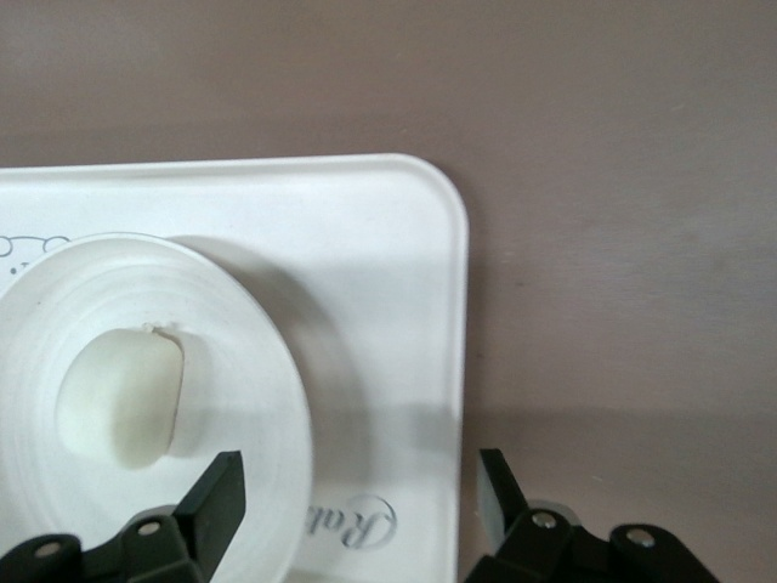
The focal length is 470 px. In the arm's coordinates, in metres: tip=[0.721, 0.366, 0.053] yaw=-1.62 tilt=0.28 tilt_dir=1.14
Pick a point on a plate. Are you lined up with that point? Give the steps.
Plate: at (98, 284)
Going straight down, the gripper lands at: (398, 419)
Error right in the image: about -0.164 m
Error up in the image: about 0.065 m
Image right, in the arm's axes = (cos(yaw), sin(yaw)) = (cos(-1.62), sin(-1.62)) = (-0.049, -0.999)
Image up, in the arm's axes = (-sin(yaw), cos(yaw)) = (0.999, -0.049)
Move = error right * image right + error up * image up = -0.164 * (-0.049, -0.999) + 0.065 * (0.999, -0.049) = (0.073, 0.161) m
Goal = tip + move = (0.721, 0.366) + (0.073, 0.161) = (0.794, 0.527) m
Length of the move = sqrt(0.073^2 + 0.161^2) = 0.177 m
Lined up (within 0.02 m)? 0.177 >= 0.02, so no
